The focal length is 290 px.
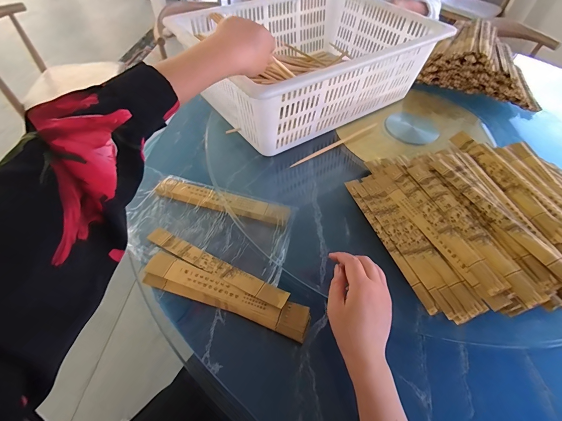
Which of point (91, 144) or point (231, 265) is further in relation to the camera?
point (231, 265)

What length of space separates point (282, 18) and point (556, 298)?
781 mm

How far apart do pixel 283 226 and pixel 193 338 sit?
8.58 inches

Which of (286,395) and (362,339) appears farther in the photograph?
(286,395)

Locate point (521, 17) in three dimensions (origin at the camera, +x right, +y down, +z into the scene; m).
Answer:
(1.439, -1.154, 1.714)

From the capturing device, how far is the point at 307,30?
0.783 metres

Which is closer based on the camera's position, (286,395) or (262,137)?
(286,395)

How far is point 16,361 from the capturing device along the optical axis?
0.751 feet

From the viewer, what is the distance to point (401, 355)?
394 mm

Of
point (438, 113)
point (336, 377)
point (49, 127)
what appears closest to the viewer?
point (49, 127)

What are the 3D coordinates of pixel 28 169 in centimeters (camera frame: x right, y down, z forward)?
(-22.4, -3.7, 25.4)

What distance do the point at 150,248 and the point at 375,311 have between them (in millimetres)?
368

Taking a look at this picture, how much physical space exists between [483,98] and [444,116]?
0.369 feet

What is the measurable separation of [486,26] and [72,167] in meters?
0.972

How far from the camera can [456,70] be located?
0.703 m

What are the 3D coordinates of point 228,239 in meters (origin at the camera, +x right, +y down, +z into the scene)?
(-0.091, 0.050, 0.500)

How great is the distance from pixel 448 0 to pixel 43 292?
8.610ft

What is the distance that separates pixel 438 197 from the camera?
45.3 centimetres

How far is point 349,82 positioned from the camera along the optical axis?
1.778 feet

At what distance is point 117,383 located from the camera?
0.970 meters

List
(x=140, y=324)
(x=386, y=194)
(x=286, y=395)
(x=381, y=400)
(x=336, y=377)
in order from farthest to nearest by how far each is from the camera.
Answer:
(x=140, y=324) → (x=386, y=194) → (x=336, y=377) → (x=286, y=395) → (x=381, y=400)

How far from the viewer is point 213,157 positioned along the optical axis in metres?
0.604

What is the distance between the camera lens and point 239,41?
1.234ft
